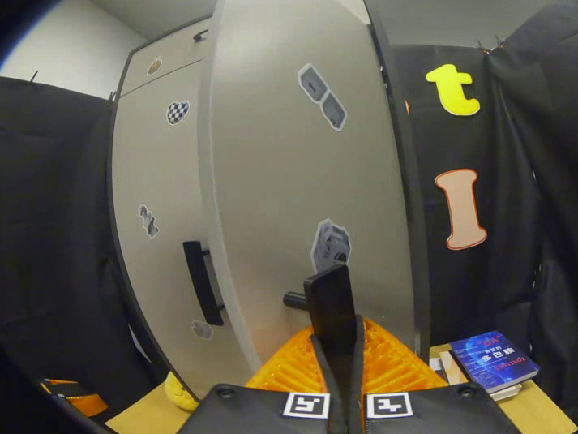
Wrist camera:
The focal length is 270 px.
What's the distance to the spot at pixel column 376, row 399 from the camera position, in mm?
60 mm.
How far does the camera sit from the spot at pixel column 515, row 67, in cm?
47.6 cm.
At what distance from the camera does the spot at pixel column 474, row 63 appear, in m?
0.575 m.
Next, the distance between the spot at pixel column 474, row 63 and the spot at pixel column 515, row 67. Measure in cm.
15.8 cm.
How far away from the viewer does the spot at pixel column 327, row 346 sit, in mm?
111 mm.
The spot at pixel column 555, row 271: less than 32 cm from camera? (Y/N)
N.
